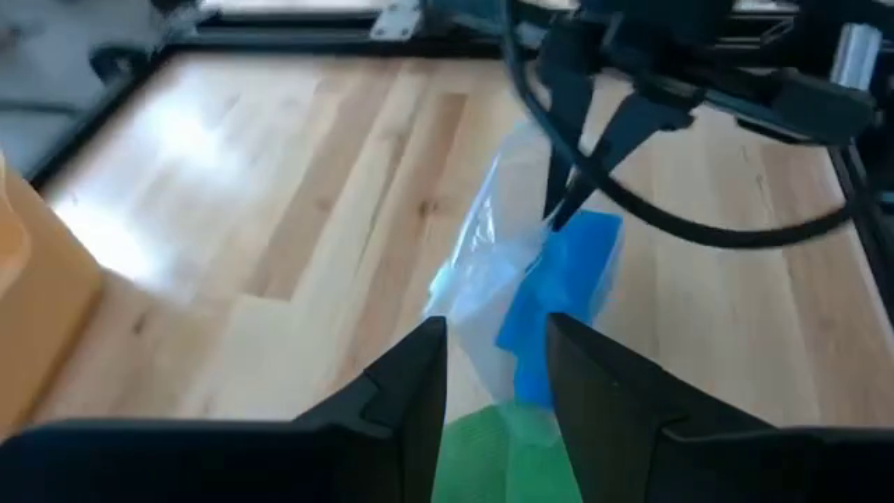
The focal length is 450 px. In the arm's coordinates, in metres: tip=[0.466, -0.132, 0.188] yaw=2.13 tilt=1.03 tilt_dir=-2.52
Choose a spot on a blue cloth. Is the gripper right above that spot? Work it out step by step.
Blue cloth: pixel (566, 284)
Spot straight below the gripper: (501, 498)
Gap right in the image: about 0.042 m
Gap up in the image: about 0.090 m
Image right, in the arm's axes = (cos(yaw), sin(yaw)) = (cos(2.13), sin(2.13)) = (-0.531, 0.848)
Image up, in the arm's axes = (-sin(yaw), cos(yaw)) = (-0.848, -0.531)
Move = gap right * image right + gap up * image up = 0.042 * (-0.531, 0.848) + 0.090 * (-0.848, -0.531) = (-0.099, -0.012) m
Target = tip + move = (0.466, -0.132) + (-0.099, -0.012) = (0.367, -0.144) m
Length of the move = sqrt((-0.099)^2 + (-0.012)^2) = 0.100 m
Lined up (within 0.02 m)? 0.100 >= 0.02, so no
